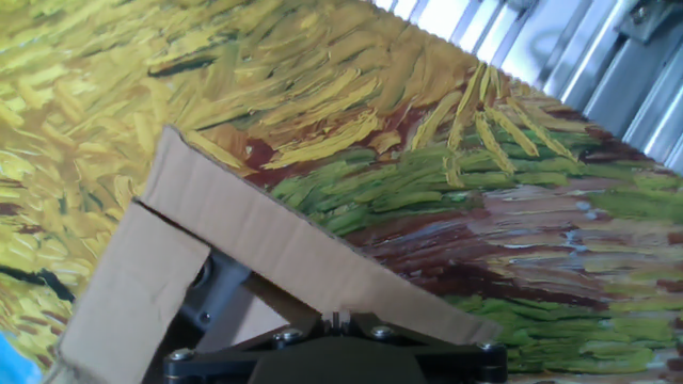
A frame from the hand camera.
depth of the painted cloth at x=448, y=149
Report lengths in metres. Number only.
0.408

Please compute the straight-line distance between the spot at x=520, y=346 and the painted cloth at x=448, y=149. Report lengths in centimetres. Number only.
17.5

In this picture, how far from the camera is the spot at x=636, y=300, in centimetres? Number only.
40.0

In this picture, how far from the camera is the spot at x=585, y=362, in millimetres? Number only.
404

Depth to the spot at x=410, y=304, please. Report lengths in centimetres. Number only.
25.3

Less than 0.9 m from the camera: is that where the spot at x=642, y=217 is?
yes

